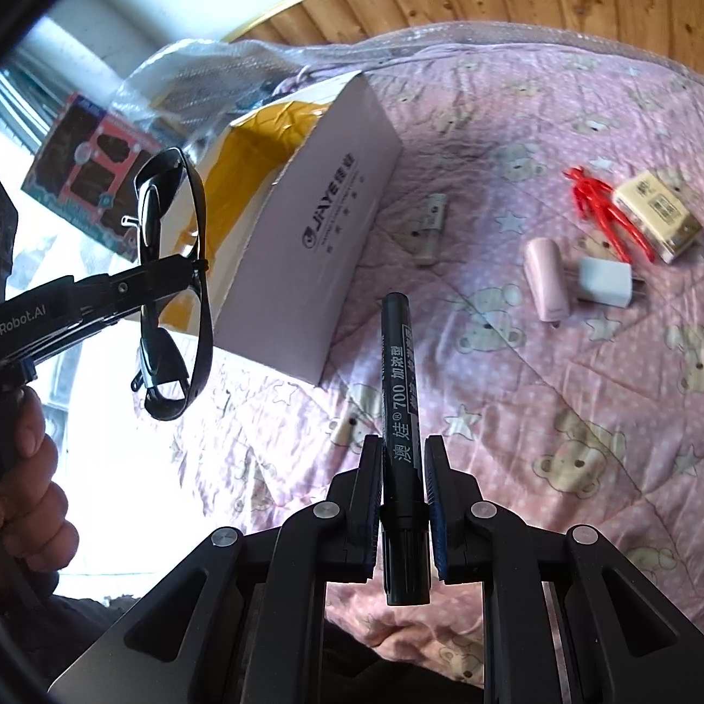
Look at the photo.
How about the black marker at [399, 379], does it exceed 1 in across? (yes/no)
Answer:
No
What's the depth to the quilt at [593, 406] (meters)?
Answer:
0.203 m
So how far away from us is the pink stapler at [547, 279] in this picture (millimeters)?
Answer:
211 mm
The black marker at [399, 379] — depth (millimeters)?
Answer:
128 mm
